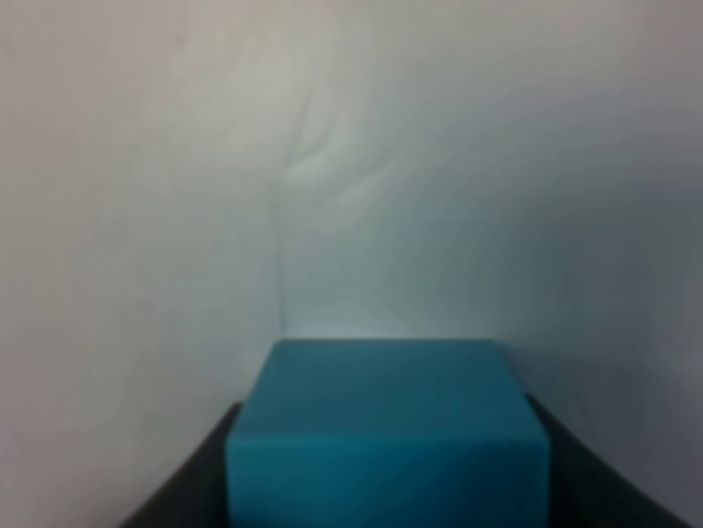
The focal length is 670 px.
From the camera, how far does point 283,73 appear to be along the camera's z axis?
0.11m

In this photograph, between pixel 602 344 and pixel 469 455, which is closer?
pixel 469 455

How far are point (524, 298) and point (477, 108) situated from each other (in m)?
0.03

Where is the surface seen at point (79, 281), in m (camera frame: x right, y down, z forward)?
(-0.047, 0.003, 0.116)

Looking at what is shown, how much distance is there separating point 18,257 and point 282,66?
56mm

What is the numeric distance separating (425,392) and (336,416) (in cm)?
1.5

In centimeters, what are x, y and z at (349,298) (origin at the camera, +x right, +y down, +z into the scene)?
(-0.1, 0.6, 11.6)

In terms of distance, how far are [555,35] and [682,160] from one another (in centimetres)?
2.8

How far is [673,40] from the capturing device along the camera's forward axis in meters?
0.11

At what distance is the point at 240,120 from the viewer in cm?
11.0

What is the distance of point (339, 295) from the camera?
11.6 cm

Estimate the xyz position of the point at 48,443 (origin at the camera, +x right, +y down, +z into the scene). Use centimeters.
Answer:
(-5.6, 3.3, 12.4)

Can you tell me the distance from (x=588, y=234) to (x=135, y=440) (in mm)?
78

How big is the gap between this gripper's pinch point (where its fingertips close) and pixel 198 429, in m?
0.03

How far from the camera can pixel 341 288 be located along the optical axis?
11.5 cm

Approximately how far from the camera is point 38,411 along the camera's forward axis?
12.2 cm

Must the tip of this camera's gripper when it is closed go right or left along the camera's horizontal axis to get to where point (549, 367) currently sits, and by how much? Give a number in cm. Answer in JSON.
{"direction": "right", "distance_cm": 3.2}

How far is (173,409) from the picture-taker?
123 millimetres

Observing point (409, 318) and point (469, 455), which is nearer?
point (469, 455)

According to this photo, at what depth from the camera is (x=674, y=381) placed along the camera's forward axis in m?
0.12

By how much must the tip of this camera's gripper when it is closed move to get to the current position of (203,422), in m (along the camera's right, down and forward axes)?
(-0.030, -0.001, 0.003)

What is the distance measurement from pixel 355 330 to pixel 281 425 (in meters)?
0.03

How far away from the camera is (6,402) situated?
0.398ft
